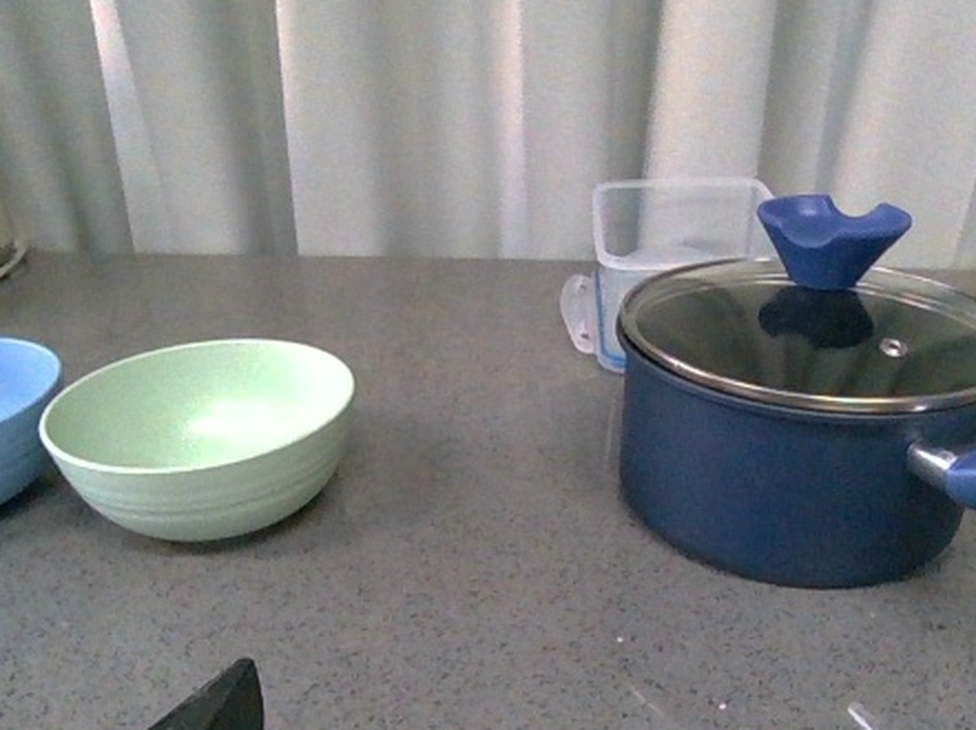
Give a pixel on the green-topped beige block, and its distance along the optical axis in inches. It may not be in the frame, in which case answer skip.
skip
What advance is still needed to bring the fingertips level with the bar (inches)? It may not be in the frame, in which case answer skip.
skip
